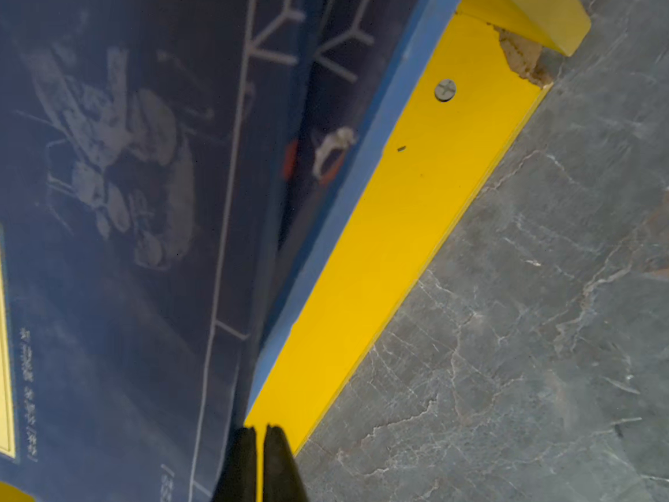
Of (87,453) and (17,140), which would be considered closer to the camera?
(17,140)

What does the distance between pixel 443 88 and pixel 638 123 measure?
7.1 centimetres

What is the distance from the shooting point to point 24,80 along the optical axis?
0.067 metres

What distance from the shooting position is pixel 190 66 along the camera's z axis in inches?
2.26

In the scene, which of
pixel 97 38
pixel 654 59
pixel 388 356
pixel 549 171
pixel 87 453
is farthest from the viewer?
pixel 388 356

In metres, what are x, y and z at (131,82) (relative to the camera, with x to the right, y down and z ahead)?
(-0.036, -0.028, 0.061)

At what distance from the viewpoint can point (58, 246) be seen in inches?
3.22

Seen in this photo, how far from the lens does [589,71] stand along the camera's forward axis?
6.97 inches

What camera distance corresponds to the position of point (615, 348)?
0.192 m

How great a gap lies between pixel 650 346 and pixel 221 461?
177 mm

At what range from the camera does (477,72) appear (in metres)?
0.181

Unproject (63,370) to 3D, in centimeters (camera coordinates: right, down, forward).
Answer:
(-7.6, 3.2, 9.8)

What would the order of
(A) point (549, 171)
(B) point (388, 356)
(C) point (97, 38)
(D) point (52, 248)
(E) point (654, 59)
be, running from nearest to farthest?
1. (C) point (97, 38)
2. (D) point (52, 248)
3. (E) point (654, 59)
4. (A) point (549, 171)
5. (B) point (388, 356)

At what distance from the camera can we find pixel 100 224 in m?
0.076

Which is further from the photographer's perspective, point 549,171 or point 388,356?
point 388,356

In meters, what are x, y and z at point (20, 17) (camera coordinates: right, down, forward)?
(-0.060, -0.042, 0.062)

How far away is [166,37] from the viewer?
0.057 metres

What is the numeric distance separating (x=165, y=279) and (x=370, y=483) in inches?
10.18

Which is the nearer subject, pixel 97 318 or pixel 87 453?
pixel 97 318

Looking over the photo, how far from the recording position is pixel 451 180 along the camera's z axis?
0.204 metres

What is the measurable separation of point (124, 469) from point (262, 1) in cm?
11.6

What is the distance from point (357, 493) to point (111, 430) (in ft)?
0.773

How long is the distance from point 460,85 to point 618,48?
0.178ft
